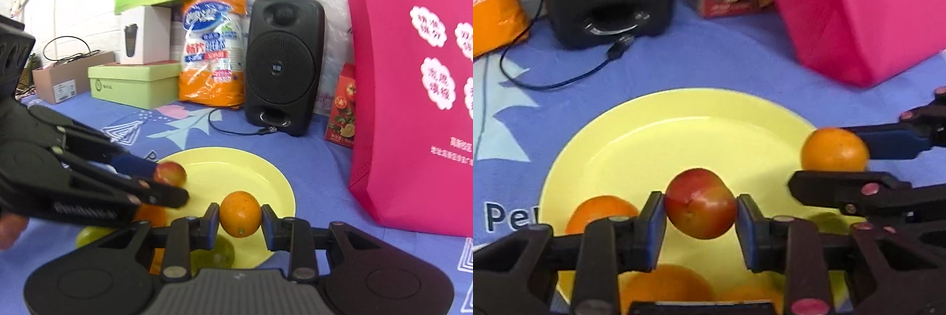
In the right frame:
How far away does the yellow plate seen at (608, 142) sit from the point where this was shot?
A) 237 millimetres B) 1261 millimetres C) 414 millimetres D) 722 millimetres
A)
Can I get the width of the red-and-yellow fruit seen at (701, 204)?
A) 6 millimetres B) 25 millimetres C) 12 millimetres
B)
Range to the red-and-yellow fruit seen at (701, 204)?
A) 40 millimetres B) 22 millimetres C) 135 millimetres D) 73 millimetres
C)
